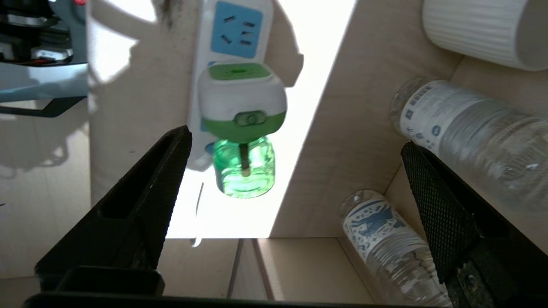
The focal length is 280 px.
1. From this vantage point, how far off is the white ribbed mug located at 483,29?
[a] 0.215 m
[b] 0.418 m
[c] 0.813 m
a
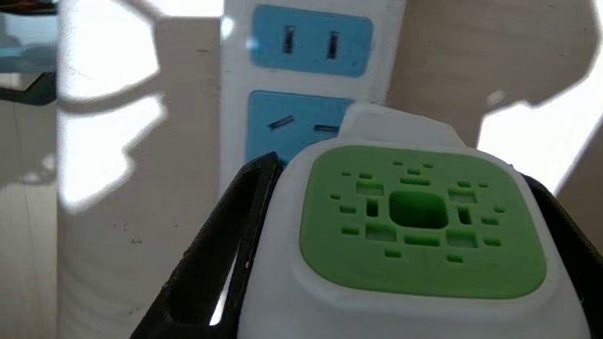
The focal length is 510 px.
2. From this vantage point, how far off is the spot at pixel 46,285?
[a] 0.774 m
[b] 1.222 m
b
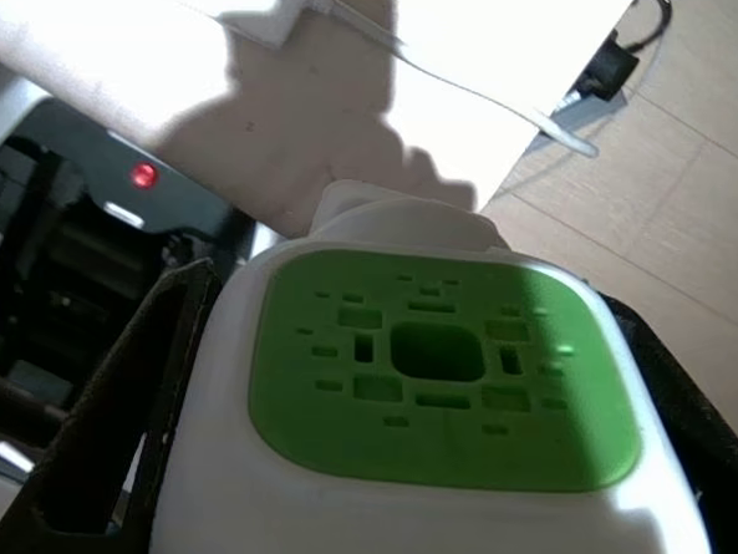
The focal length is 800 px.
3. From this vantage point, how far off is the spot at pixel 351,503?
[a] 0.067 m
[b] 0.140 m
a
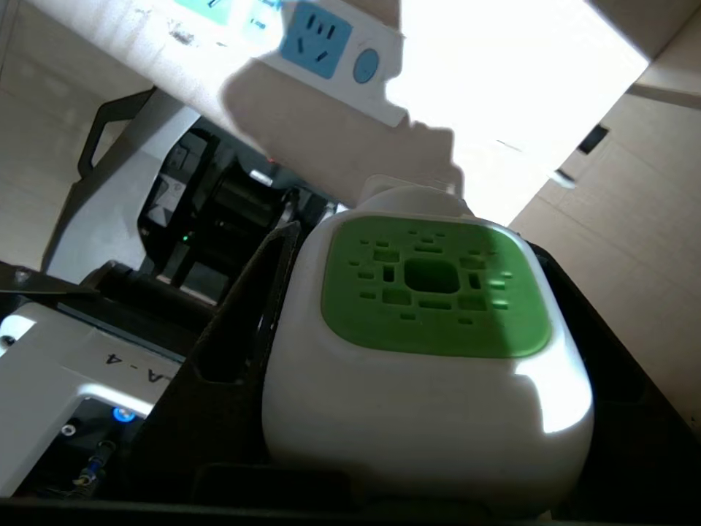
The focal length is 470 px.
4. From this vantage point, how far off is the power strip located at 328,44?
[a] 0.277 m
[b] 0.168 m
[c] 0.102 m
a
